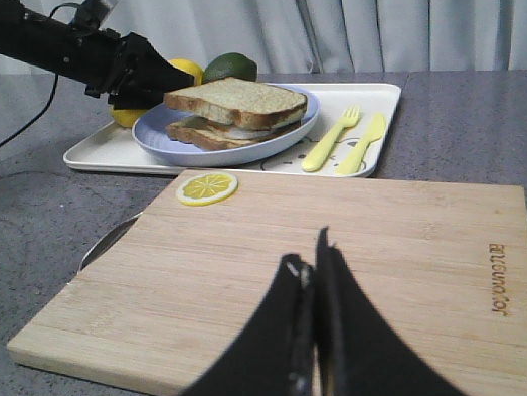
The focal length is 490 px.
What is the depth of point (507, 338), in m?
0.285
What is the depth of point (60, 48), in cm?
54.0
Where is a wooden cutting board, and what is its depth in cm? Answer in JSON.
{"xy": [440, 253], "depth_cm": 35.6}
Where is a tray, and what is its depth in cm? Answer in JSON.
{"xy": [111, 150], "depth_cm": 62.5}
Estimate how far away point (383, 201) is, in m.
0.426
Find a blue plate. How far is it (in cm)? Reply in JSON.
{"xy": [149, 129], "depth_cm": 61.3}
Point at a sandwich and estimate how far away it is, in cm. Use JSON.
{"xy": [236, 112], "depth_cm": 52.3}
